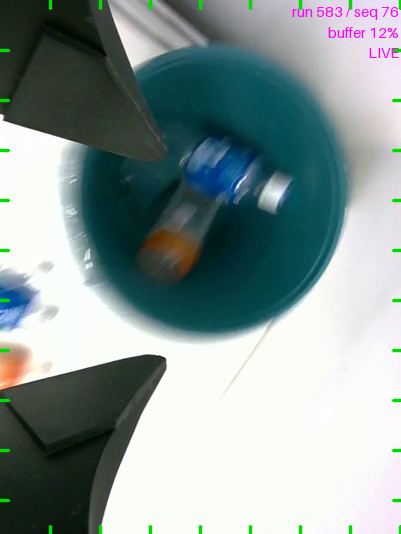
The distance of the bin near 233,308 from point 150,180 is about 25.9 centimeters.
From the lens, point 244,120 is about 34.8 centimeters away.
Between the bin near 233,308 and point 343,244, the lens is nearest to the bin near 233,308.
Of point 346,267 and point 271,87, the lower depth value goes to point 271,87.
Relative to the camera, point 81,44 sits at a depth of 7.6 centimeters.
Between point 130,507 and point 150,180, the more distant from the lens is point 130,507.
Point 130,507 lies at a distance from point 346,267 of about 69.9 centimeters.
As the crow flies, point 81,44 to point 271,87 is 23.8 centimeters.
